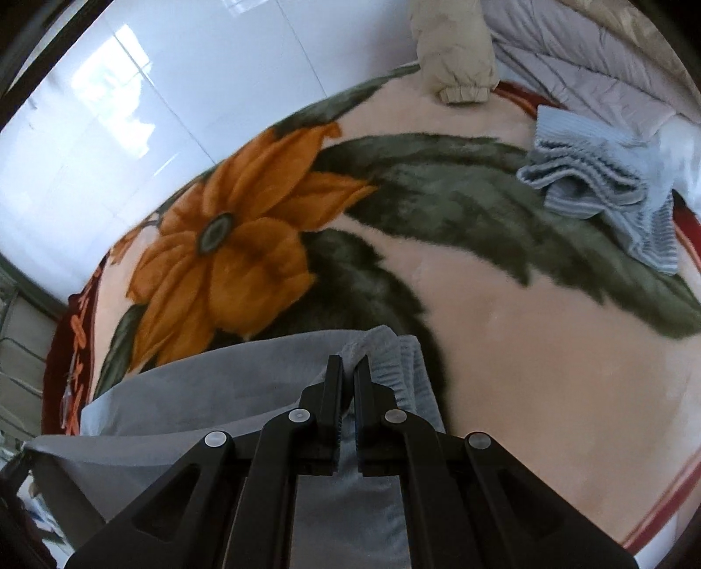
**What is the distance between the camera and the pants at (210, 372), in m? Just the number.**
0.21

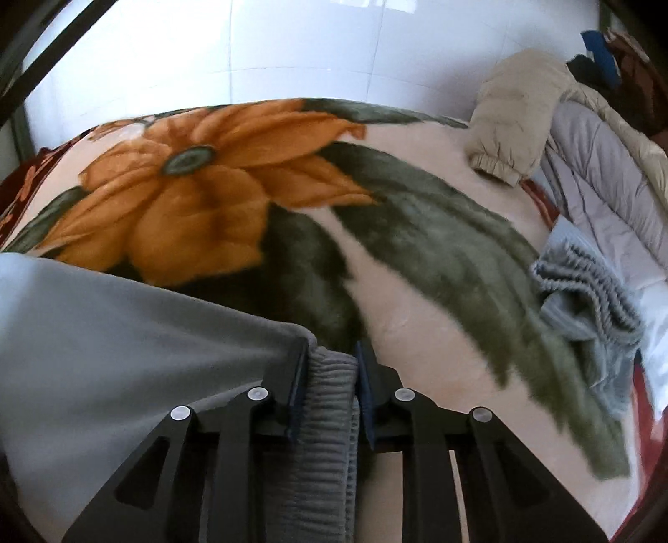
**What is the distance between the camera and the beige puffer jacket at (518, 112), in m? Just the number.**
0.23

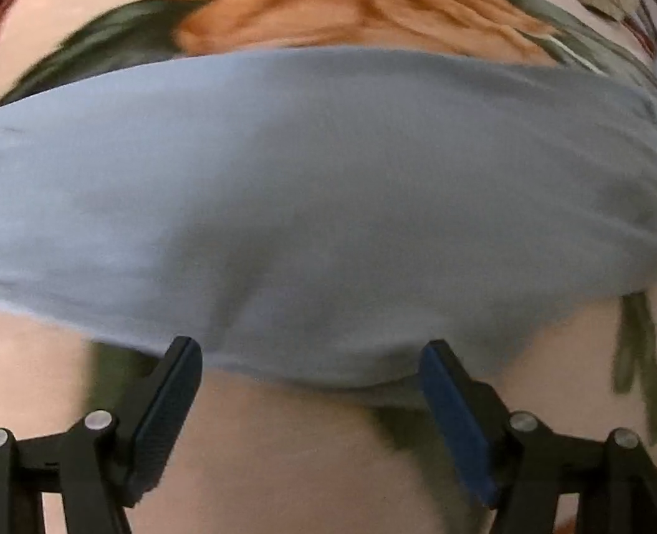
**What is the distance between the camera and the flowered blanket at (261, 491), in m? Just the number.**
0.12

